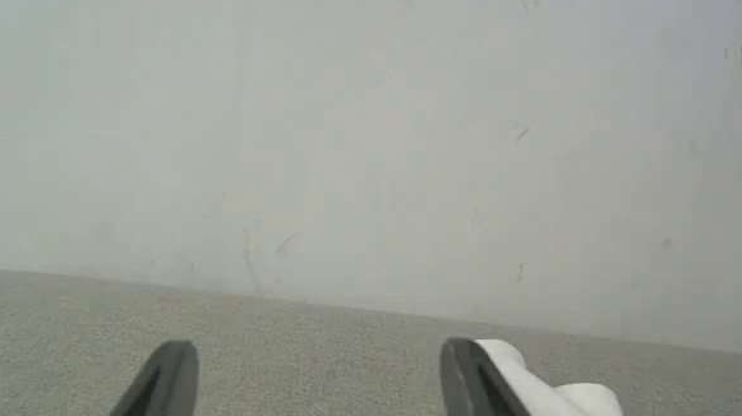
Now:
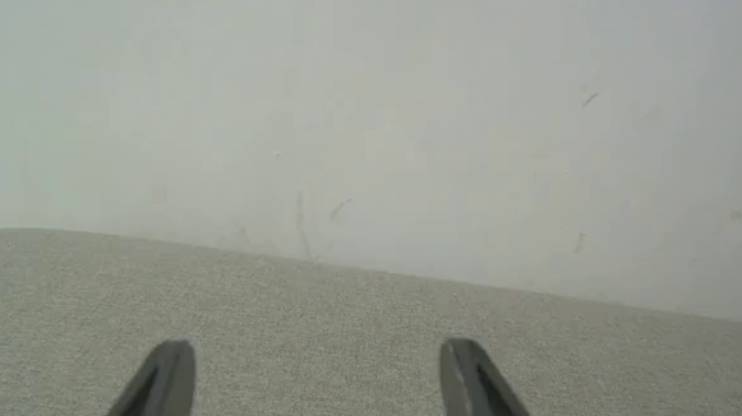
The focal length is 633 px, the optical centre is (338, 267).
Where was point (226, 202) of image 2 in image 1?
[173, 239]
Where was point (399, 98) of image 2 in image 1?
[340, 135]
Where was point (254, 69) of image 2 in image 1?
[197, 108]
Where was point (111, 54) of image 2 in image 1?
[55, 94]
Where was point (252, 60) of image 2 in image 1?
[194, 100]
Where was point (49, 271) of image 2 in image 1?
out of view
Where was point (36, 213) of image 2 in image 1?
out of view
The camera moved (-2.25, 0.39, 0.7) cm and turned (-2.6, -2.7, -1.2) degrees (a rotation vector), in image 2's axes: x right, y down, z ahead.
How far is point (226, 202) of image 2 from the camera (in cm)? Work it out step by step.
In image 1: (173, 239)
Lens distortion: small
With the camera's turn undone = (173, 239) rotated by (2.6, 2.7, 1.2) degrees = (205, 207)
Shift in x = 205 − 226 = -21 px
Pixels from centre = 205 − 338 = -133 px
Depth = (focal length × move right − pixels from centre × move ahead) / shift = (633 × (-2.25) − (-133) × 0.7) / (-21) = (-1424.25 − (-93.1)) / (-21) = -1331.15 / (-21) = 63.4 cm
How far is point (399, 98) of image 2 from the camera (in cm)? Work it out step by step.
In image 1: (340, 135)
Lens distortion: small
With the camera's turn undone = (340, 135) rotated by (2.6, 2.7, 1.2) degrees = (373, 105)
Shift in x = 373 − 399 = -26 px
Pixels from centre = 373 − 338 = 35 px
Depth = (focal length × move right − pixels from centre × move ahead) / shift = (633 × (-2.25) − 35 × 0.7) / (-26) = (-1424.25 − 24.5) / (-26) = -1448.75 / (-26) = 55.7 cm
